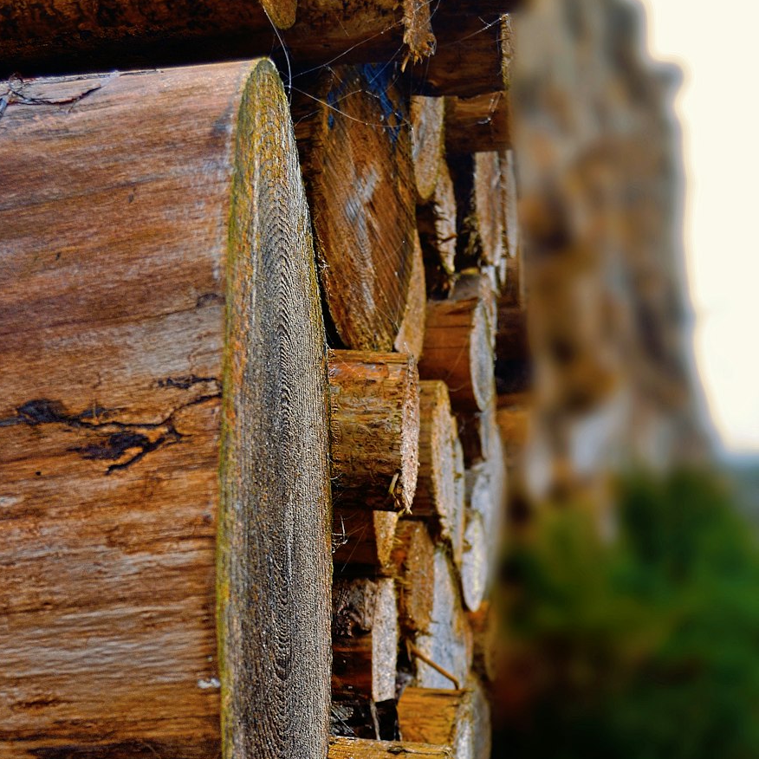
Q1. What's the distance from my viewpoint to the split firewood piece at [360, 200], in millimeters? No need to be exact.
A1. The z-distance from the camera to the split firewood piece at [360, 200] is 885 mm.

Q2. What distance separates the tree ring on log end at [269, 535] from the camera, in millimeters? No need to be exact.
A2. The tree ring on log end at [269, 535] has a depth from the camera of 634 mm.

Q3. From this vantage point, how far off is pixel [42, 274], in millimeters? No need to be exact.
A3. Relative to the camera, pixel [42, 274] sits at a depth of 589 mm.

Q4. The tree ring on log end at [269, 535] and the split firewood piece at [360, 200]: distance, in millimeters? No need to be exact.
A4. The Euclidean distance from the tree ring on log end at [269, 535] to the split firewood piece at [360, 200] measures 326 mm.

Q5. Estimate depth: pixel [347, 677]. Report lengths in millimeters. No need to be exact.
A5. Pixel [347, 677] has a depth from the camera of 936 mm.

